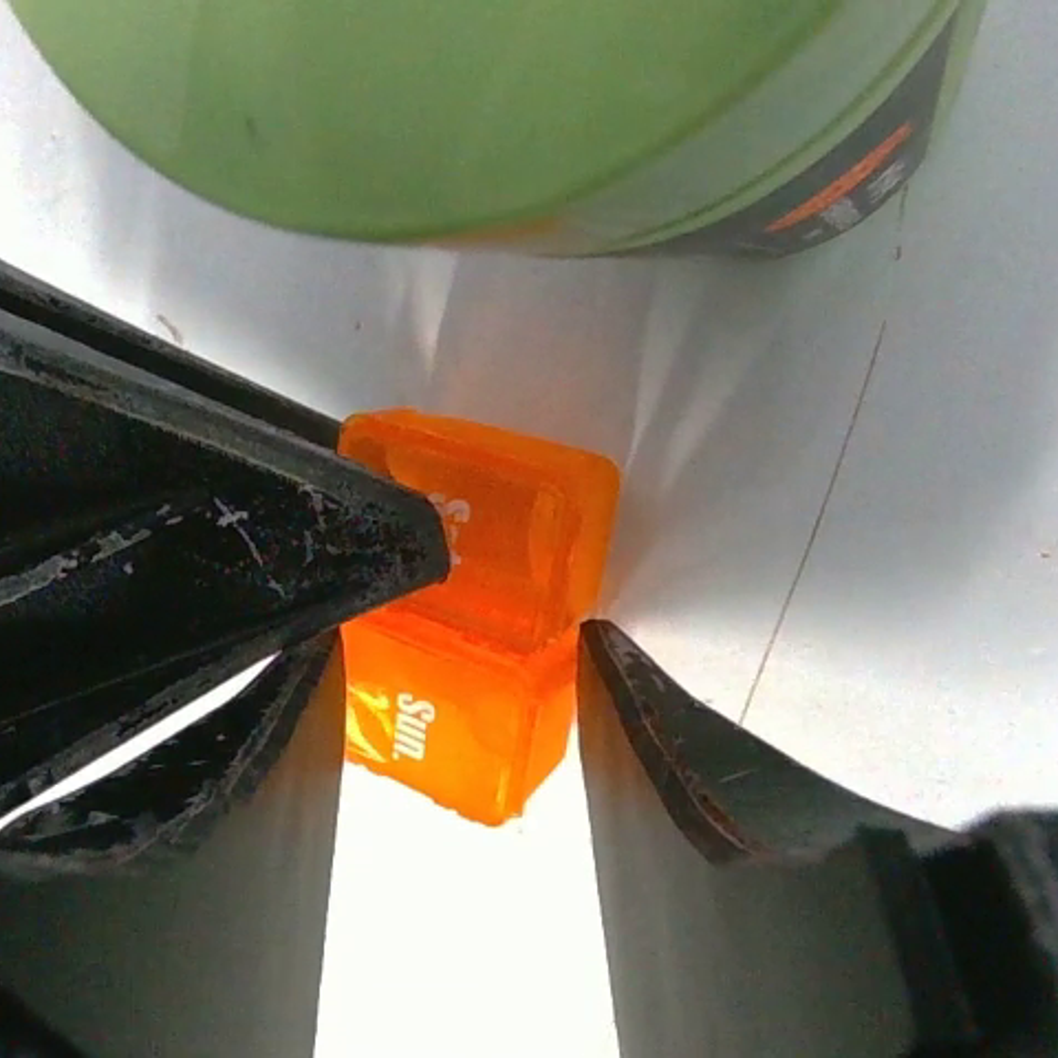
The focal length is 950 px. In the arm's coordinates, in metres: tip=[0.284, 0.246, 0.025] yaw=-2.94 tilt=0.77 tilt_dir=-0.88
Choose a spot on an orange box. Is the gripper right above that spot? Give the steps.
Orange box: pixel (463, 651)
Going straight down, the gripper lands at: (465, 642)
Error right in the picture ≈ 0.003 m
Error up in the picture ≈ 0.001 m
Picture right, in the arm's axes = (cos(yaw), sin(yaw)) = (cos(-2.94), sin(-2.94)) = (-0.980, -0.200)
Picture up, in the arm's axes = (-sin(yaw), cos(yaw)) = (0.200, -0.980)
Move = error right * picture right + error up * picture up = 0.003 * (-0.980, -0.200) + 0.001 * (0.200, -0.980) = (-0.003, -0.002) m
New position = tip + move = (0.284, 0.246) + (-0.003, -0.002) = (0.281, 0.244) m
Length of the move = sqrt((-0.003)^2 + (-0.002)^2) = 0.004 m
Lined up (within 0.02 m)? 0.004 < 0.02, so yes
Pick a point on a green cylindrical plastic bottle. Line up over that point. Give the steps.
Green cylindrical plastic bottle: pixel (276, 78)
Going straight down, the gripper lands at: (465, 642)
Error right in the picture ≈ 0.035 m, ignoring height (the point only appears left of the landing spot because of the viewpoint)
Error up in the picture ≈ 0.059 m
Picture right, in the arm's axes = (cos(yaw), sin(yaw)) = (cos(-2.94), sin(-2.94)) = (-0.980, -0.200)
Picture up, in the arm's axes = (-sin(yaw), cos(yaw)) = (0.200, -0.980)
Move = error right * picture right + error up * picture up = 0.035 * (-0.980, -0.200) + 0.059 * (0.200, -0.980) = (-0.023, -0.065) m
New position = tip + move = (0.284, 0.246) + (-0.023, -0.065) = (0.261, 0.181) m
Length of the move = sqrt((-0.023)^2 + (-0.065)^2) = 0.069 m
Lined up before moving (within 0.02 m)? 0.069 >= 0.02, so no
